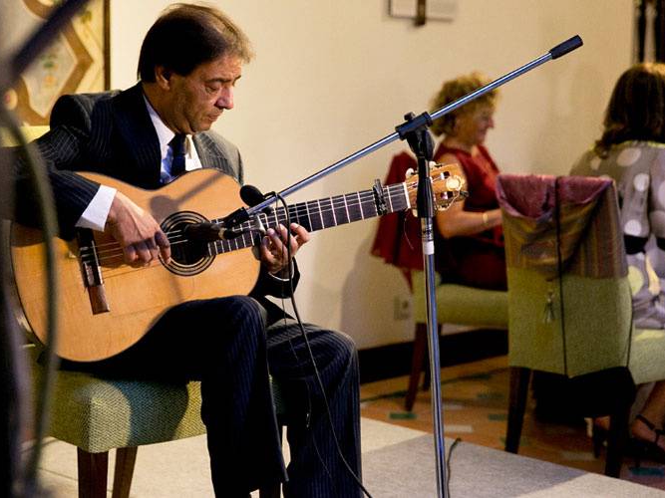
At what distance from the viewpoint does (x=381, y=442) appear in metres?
3.33

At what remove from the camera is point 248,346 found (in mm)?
2047

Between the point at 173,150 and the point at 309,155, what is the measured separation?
1.81 m

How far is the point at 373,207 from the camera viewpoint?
7.51 feet

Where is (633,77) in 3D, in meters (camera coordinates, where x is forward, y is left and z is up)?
(3.30, -0.97, 0.55)

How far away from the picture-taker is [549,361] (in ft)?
10.1

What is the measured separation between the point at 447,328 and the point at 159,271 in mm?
2928

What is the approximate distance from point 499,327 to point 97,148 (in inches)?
78.9

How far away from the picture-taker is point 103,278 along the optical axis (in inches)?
82.1

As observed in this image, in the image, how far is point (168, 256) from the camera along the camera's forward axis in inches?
83.5

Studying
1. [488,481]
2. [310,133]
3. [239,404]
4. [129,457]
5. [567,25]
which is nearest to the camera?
[239,404]

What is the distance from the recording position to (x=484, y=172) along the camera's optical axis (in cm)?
403

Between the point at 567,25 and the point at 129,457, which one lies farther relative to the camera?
the point at 567,25

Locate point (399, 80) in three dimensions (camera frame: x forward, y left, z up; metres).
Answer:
(4.52, -0.30, 0.75)

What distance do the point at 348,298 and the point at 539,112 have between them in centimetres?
164

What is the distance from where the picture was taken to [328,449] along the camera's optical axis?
2.18 m

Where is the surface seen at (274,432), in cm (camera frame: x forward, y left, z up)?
(205, 12, -37)

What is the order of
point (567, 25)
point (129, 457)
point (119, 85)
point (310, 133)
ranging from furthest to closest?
point (567, 25), point (310, 133), point (119, 85), point (129, 457)

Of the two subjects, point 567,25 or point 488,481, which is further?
point 567,25

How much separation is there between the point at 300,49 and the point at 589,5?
220cm

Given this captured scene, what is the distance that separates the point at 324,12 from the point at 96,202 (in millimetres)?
2309

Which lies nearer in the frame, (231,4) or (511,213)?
(511,213)

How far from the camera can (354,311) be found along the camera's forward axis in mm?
4443
